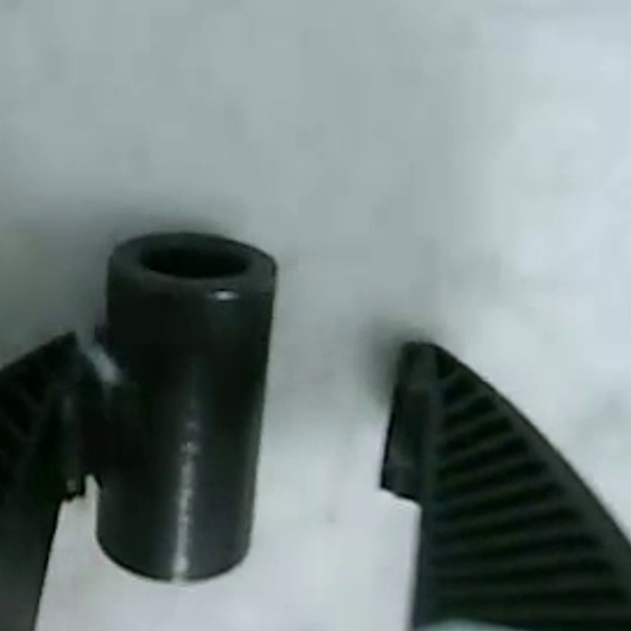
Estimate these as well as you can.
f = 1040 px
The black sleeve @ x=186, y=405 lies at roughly 4.7 in from the camera.
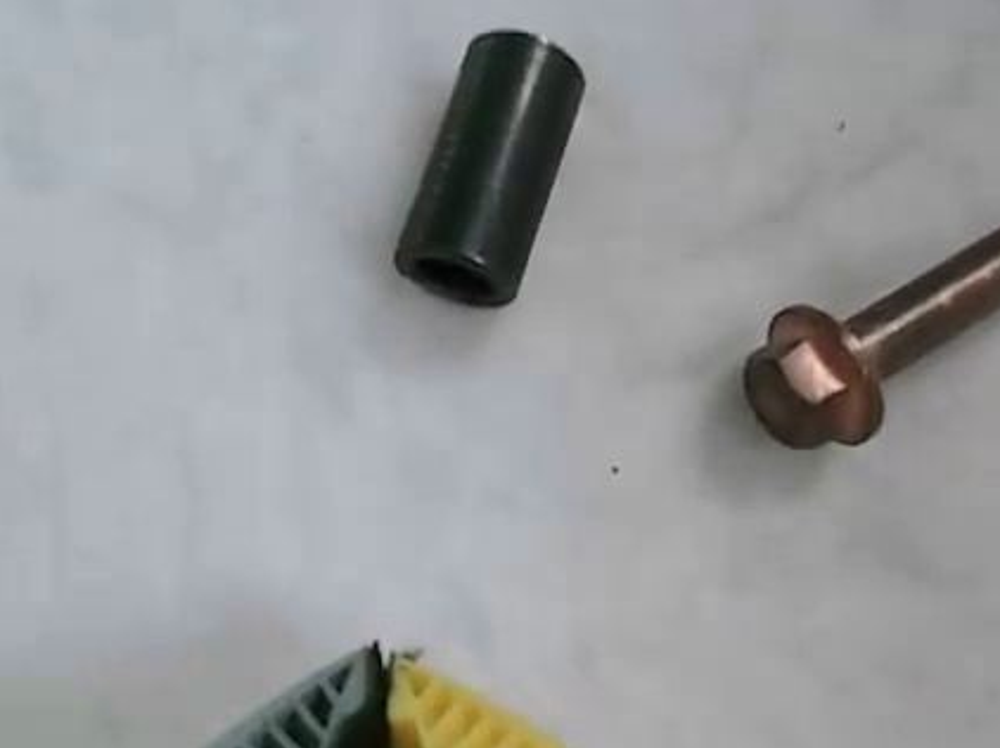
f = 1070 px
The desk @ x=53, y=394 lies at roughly 6.0 in from the camera.
